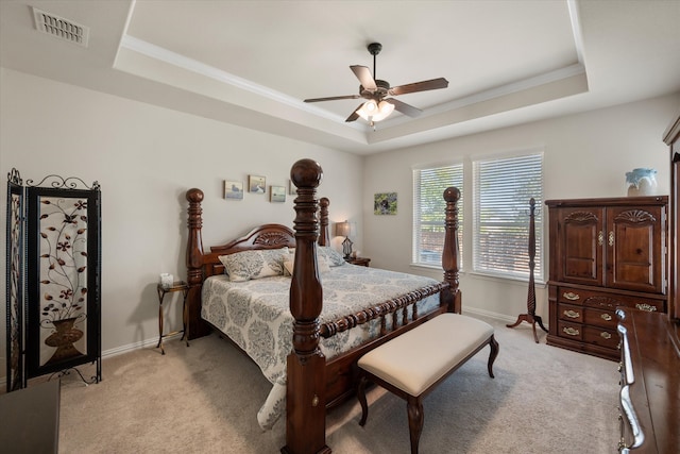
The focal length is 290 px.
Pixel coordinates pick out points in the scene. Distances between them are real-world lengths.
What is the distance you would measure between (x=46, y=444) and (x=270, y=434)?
45.8 inches

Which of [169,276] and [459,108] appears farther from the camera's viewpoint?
[459,108]

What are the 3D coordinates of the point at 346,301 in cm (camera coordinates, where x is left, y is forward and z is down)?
(-6, 232, 60)

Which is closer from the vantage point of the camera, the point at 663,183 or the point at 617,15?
the point at 617,15

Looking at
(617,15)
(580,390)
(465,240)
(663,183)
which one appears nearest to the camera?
(617,15)

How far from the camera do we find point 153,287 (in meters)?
3.15

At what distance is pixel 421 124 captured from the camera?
3994 millimetres

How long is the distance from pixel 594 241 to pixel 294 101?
3.61m

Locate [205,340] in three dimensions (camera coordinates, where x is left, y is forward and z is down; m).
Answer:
(1.51, 3.24, 1.27)

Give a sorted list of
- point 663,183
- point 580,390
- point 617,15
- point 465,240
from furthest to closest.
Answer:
point 465,240 → point 663,183 → point 580,390 → point 617,15

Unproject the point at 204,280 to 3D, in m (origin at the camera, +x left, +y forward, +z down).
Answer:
(1.57, 3.35, 0.62)

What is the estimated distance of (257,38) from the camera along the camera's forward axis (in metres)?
2.42

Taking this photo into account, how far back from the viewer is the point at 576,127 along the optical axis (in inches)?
130

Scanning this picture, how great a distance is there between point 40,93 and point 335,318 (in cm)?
321

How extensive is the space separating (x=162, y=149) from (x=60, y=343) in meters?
2.03

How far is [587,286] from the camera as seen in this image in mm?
2928

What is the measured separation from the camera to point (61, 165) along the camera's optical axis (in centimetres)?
264

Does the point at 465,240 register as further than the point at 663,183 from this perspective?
Yes

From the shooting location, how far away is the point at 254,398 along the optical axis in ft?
7.28

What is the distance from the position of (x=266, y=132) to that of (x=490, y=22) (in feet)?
9.34

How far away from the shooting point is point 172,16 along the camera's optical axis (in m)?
2.16

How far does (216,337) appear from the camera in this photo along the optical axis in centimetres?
332

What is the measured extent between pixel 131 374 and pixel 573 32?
466 cm
